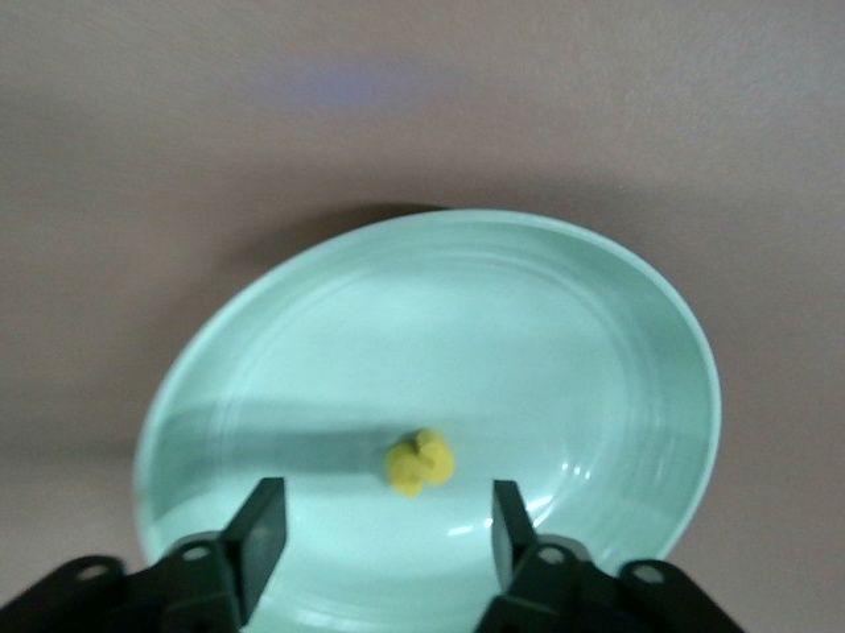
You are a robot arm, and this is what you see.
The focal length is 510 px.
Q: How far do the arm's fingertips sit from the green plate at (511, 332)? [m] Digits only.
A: 0.069
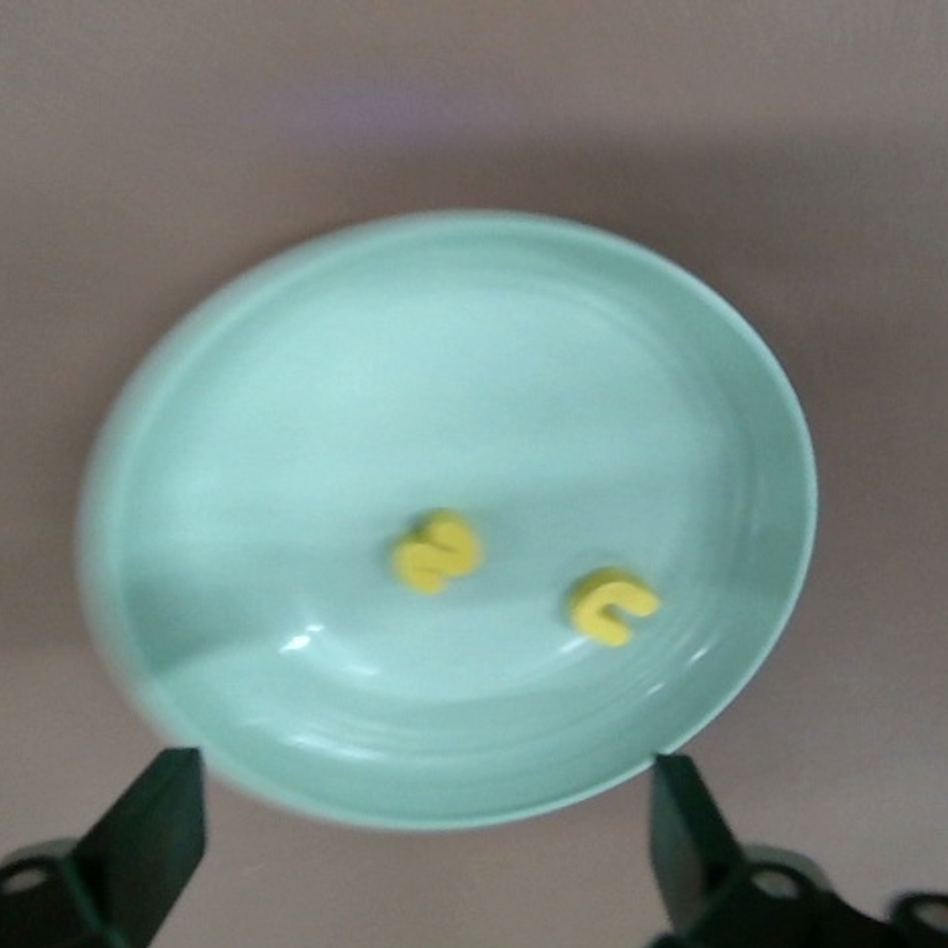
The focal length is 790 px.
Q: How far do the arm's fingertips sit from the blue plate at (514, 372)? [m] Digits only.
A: 0.106
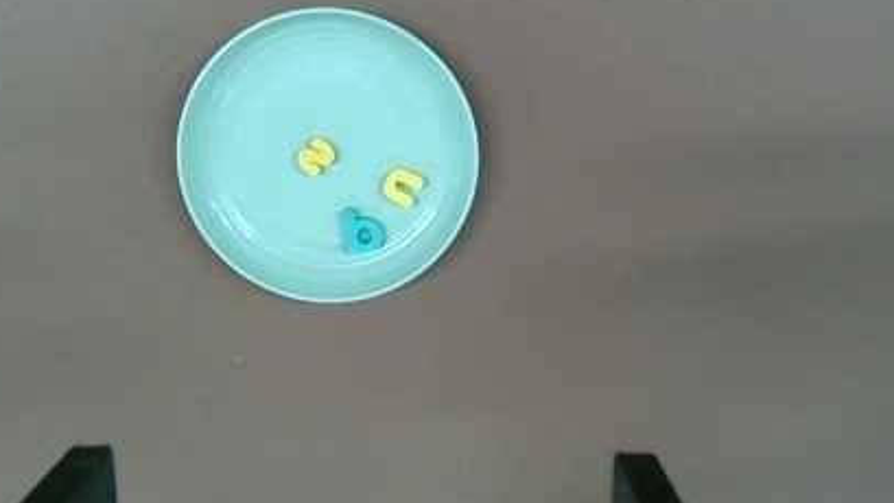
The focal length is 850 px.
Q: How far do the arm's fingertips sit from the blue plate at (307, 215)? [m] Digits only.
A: 0.430
